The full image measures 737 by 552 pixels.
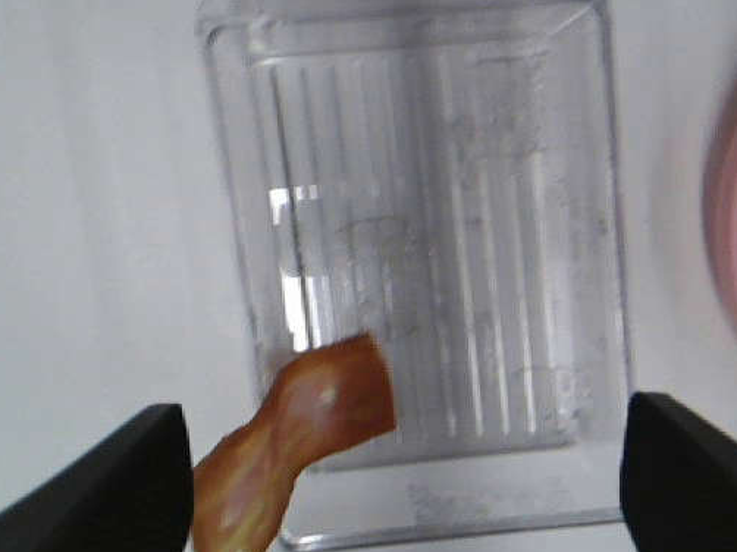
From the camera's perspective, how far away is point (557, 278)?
0.968 feet

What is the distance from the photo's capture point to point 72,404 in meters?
0.301

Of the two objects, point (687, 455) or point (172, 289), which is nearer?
point (687, 455)

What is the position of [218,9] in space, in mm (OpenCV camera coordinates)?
(-57, -101, 276)

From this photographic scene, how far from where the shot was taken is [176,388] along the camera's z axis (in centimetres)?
30.1

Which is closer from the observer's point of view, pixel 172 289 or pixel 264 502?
pixel 264 502

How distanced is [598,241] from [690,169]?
4.7 cm

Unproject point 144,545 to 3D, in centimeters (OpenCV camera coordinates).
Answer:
(-3.1, 3.7, 10.3)

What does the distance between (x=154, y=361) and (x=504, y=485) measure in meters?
0.155

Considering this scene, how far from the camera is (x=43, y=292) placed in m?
0.293

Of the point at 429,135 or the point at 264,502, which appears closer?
the point at 264,502

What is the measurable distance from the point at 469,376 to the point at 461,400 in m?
0.011

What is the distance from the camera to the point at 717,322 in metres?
0.302

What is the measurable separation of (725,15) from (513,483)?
210mm

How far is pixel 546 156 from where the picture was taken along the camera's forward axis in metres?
0.288

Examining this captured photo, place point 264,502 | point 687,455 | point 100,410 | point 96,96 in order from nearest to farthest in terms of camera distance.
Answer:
point 687,455
point 264,502
point 96,96
point 100,410

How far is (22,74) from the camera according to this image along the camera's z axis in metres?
0.278

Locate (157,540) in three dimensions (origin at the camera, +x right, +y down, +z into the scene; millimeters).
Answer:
(-30, 38, 107)

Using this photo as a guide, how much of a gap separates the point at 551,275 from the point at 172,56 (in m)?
0.172

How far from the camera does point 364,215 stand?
0.291m

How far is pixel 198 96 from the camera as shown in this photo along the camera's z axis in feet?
0.922

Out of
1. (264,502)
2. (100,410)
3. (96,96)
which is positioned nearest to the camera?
(264,502)

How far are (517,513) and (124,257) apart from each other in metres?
0.188
